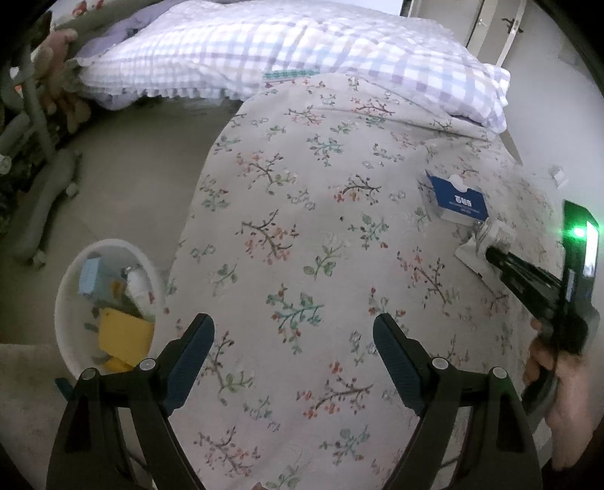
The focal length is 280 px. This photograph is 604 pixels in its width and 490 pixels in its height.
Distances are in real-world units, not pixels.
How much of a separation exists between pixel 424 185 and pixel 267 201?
0.191m

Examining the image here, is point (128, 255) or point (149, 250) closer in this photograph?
point (128, 255)

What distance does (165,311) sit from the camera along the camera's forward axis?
187mm

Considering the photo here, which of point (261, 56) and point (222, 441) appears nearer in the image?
point (222, 441)

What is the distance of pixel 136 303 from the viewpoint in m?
0.240

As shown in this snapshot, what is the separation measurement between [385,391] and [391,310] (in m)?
0.072

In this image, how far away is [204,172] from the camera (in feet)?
0.829

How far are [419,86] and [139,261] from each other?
17.05 inches

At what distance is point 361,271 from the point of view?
20.3 cm

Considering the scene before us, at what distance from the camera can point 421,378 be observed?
0.187ft

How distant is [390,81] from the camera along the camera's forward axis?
0.818 ft

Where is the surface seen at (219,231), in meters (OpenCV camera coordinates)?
(-0.073, -0.023, 0.217)

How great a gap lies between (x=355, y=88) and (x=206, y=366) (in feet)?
1.259

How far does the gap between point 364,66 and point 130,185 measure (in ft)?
2.477

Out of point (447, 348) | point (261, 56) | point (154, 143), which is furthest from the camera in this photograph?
point (154, 143)

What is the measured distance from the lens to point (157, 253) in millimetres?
542

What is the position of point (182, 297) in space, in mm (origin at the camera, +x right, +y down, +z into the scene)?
(-101, 39, 192)

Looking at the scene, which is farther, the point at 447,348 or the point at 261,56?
the point at 261,56

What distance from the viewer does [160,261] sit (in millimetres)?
535

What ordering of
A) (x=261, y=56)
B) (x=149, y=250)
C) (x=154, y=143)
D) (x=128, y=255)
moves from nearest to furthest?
(x=128, y=255)
(x=261, y=56)
(x=149, y=250)
(x=154, y=143)

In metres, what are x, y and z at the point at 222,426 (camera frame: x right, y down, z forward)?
(-0.059, 0.139, 0.146)

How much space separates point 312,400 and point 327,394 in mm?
13

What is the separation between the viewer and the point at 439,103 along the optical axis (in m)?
0.241
